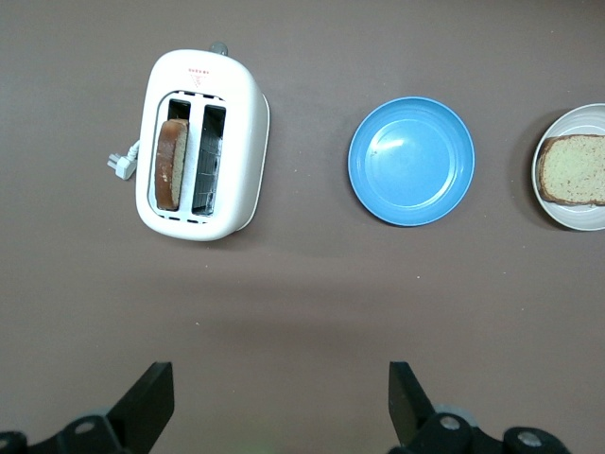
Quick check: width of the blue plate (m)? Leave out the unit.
0.196
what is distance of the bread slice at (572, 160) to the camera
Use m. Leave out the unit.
0.571
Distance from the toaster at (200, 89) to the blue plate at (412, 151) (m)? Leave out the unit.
0.336
